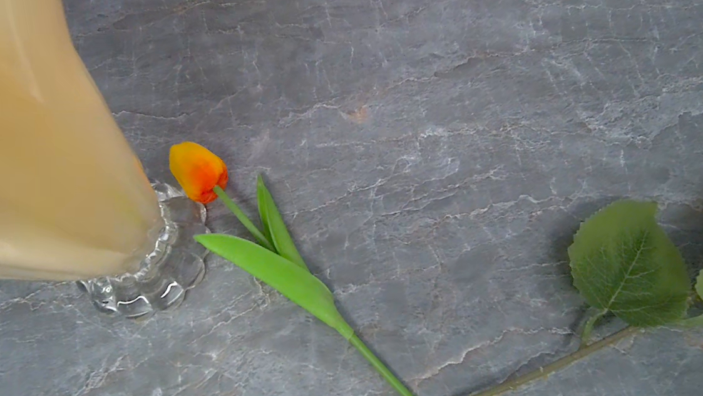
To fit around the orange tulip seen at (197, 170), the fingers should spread 1.1 inches.
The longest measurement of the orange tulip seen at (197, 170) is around 1.6 inches.
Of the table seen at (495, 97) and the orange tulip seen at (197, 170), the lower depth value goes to the orange tulip.
